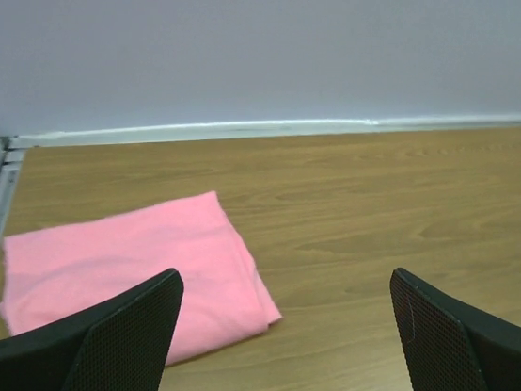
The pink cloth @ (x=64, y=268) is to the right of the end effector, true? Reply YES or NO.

NO.

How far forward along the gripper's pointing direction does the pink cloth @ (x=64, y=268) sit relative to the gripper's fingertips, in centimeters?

14.8

